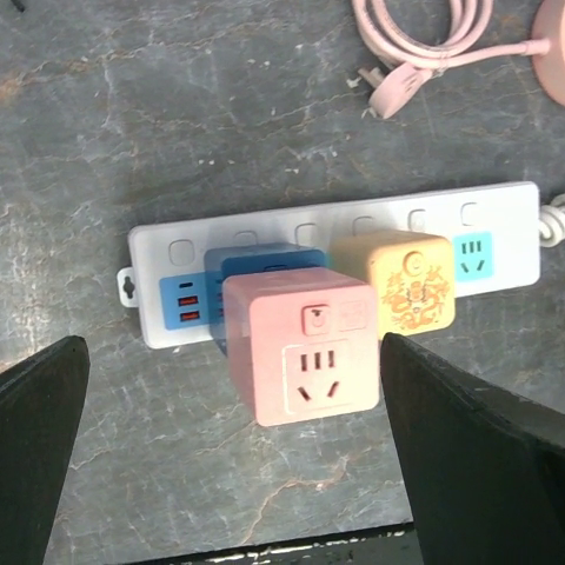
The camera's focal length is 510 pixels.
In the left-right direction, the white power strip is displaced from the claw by 7.2 inches right.
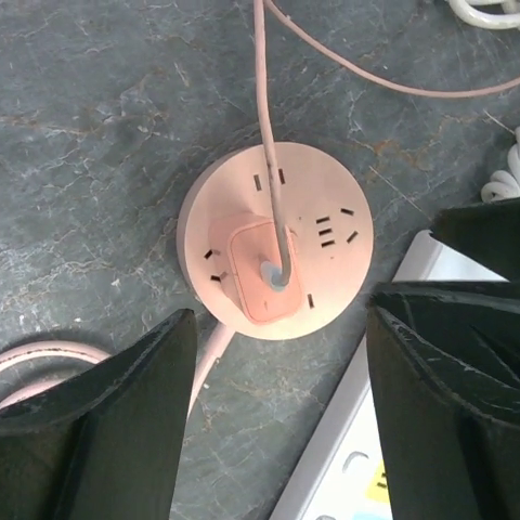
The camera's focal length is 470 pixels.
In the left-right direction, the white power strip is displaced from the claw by 1.2 inches right.
